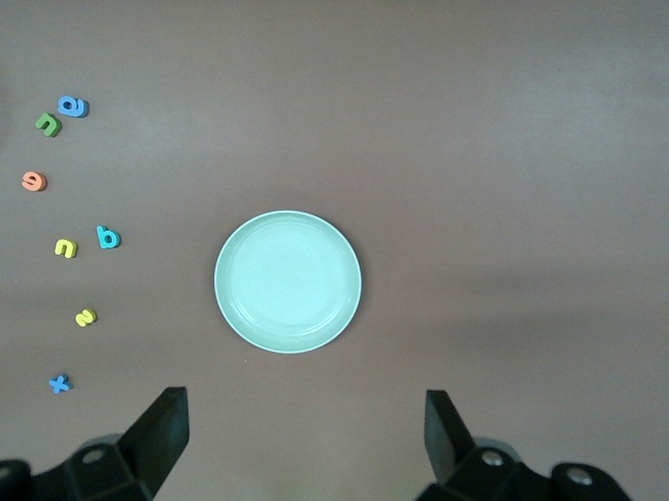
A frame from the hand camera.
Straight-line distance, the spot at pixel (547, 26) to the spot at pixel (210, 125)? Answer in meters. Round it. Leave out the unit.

0.46

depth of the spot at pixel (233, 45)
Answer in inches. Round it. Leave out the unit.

21

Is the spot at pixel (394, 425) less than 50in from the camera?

Yes

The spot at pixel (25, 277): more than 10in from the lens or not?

Yes

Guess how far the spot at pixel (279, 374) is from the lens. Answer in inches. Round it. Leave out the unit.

23

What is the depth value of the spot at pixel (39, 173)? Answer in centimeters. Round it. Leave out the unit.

55

